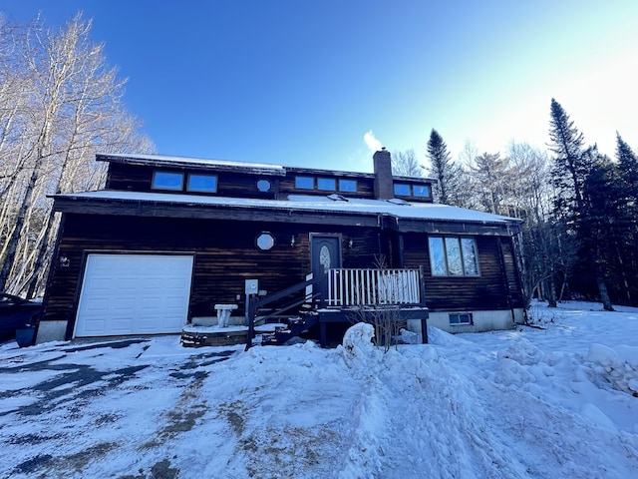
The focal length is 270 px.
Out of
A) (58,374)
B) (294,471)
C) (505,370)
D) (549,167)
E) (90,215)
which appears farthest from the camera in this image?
(549,167)

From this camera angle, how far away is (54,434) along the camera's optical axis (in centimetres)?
291

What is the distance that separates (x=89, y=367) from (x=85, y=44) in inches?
721

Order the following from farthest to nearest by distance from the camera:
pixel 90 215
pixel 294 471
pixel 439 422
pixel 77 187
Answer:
pixel 77 187 → pixel 90 215 → pixel 439 422 → pixel 294 471

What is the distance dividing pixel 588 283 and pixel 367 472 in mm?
29427

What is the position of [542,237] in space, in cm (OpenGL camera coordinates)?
(1567, 17, -1862)

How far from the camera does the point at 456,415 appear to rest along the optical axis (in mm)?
3002

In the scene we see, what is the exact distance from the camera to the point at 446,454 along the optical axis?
2.46m

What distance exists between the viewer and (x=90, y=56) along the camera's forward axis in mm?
14820

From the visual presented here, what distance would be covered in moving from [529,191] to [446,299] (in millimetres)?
22536

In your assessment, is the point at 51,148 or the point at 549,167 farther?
the point at 549,167

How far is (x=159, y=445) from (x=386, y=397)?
270cm

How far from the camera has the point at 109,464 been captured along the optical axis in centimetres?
240

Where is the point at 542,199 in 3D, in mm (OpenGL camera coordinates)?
(20893, 3769, -24828)

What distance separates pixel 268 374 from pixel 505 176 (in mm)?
28616

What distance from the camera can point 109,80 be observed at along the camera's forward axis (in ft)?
51.2

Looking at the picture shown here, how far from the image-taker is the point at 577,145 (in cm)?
2305

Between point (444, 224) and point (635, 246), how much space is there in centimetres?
2011

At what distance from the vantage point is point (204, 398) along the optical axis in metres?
3.85

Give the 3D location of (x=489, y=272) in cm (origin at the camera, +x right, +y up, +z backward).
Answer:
(667, -130, -1038)

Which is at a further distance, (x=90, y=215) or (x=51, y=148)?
(x=51, y=148)

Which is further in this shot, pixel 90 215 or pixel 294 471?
pixel 90 215

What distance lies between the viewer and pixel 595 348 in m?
3.64
